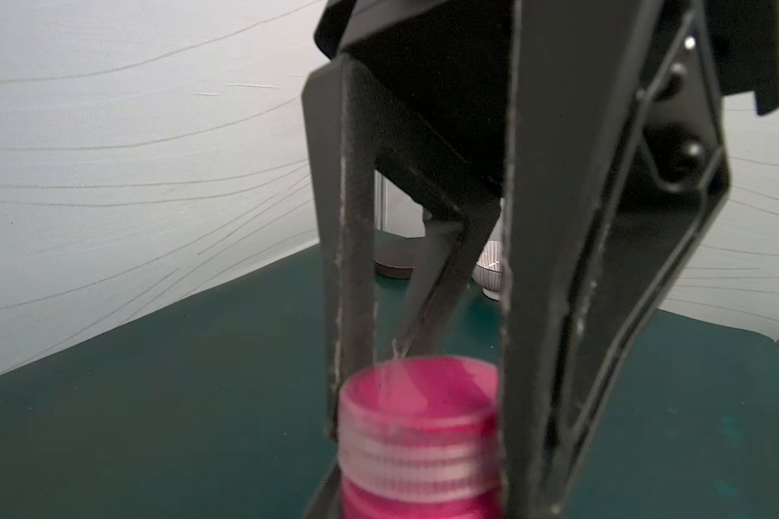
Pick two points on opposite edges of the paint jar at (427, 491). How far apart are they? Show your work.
Actual size ≈ 2.7 cm
Edge pixels: (341, 493), (499, 491)
Size in the image = sqrt((499 - 341)^2 + (493 - 491)^2) = 158 px
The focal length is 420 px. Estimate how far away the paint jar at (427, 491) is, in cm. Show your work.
Depth = focal length * actual size / size in the image = 420 * 2.7 / 158 = 7.2 cm
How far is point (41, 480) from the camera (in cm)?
32.7
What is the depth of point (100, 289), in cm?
49.7
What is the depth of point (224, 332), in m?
0.515
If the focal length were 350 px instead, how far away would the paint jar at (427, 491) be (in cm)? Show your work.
Depth = focal length * actual size / size in the image = 350 * 2.7 / 158 = 6.0 cm
